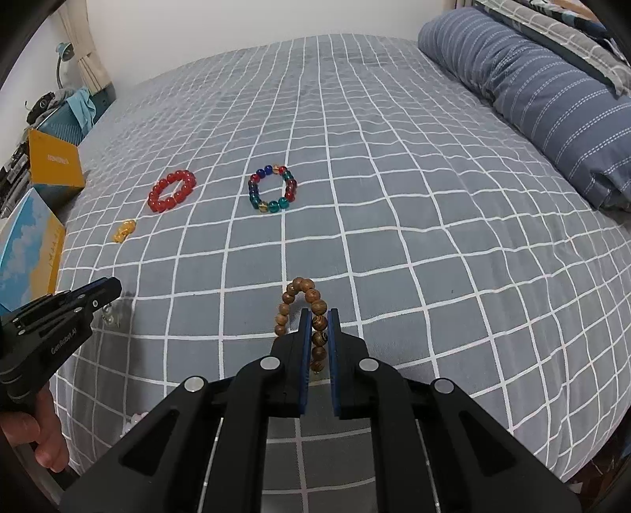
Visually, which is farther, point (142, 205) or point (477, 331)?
point (142, 205)

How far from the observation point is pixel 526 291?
0.510ft

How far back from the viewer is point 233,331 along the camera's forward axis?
157mm

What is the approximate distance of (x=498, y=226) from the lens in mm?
192

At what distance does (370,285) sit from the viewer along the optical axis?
0.172 meters

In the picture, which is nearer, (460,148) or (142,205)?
(142,205)

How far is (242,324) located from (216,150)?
0.888 ft

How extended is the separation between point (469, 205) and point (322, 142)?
0.192m

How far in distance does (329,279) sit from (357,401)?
0.116 m

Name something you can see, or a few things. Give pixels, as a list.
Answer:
- brown wooden bead bracelet (300,296)

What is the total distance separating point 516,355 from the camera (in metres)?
0.128

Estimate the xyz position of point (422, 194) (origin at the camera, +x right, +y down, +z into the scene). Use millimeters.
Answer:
(99, -61, 218)

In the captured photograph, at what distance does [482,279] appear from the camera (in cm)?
16.6

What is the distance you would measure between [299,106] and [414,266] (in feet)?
1.237

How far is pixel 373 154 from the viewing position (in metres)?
0.263

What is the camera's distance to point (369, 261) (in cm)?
18.2

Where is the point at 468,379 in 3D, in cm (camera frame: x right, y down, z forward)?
(10.0, 8.3, 12.8)

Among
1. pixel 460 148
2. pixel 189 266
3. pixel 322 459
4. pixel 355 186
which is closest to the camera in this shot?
pixel 322 459
